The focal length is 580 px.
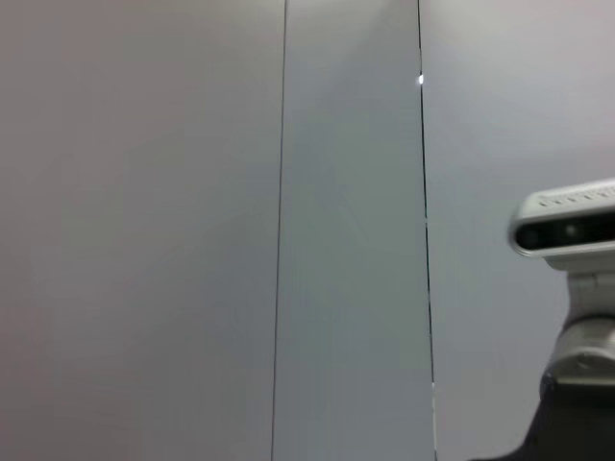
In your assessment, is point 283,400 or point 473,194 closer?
point 283,400

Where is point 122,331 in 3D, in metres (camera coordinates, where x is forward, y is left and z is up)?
(0.517, 0.157, -0.087)

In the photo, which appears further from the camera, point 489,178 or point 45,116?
point 489,178

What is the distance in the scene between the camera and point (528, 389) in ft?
2.800

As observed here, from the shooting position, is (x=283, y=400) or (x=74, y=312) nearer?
(x=74, y=312)

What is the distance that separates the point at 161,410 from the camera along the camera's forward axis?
537mm

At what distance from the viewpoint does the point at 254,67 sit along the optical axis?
708mm

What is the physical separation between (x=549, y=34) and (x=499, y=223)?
306mm

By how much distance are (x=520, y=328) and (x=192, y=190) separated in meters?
0.545

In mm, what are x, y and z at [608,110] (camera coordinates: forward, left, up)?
(854, -444, 176)

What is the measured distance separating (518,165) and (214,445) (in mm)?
623

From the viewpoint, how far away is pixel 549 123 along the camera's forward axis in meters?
0.898

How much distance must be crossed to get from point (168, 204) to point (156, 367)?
6.19 inches

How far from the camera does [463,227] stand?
0.947 m

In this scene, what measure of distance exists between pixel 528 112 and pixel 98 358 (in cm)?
73.5

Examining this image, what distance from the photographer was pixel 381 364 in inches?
32.82

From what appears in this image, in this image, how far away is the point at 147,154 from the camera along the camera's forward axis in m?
0.567

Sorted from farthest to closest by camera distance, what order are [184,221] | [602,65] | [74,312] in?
[602,65] > [184,221] > [74,312]

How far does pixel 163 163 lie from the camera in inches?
22.90

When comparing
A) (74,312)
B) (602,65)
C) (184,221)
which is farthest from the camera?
(602,65)

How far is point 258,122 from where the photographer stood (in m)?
0.702

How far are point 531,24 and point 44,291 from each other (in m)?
0.830

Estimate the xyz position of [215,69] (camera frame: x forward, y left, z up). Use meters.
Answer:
(0.657, 0.095, 0.183)
